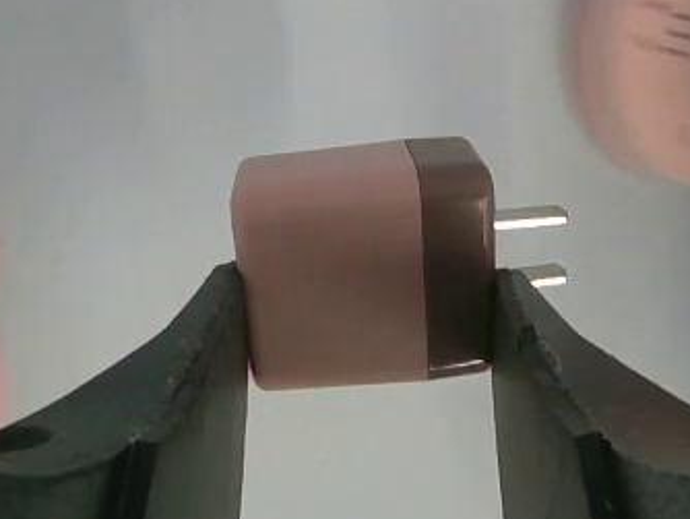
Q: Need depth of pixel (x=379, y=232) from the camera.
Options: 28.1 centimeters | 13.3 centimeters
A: 13.3 centimeters
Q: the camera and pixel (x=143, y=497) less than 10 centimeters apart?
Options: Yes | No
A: Yes
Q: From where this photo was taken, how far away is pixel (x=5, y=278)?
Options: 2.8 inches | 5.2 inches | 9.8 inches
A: 9.8 inches
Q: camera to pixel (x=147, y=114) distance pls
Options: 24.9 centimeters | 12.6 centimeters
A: 24.9 centimeters
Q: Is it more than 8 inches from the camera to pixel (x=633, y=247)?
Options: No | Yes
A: Yes
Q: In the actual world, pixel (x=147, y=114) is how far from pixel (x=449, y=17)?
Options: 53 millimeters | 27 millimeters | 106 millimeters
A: 106 millimeters
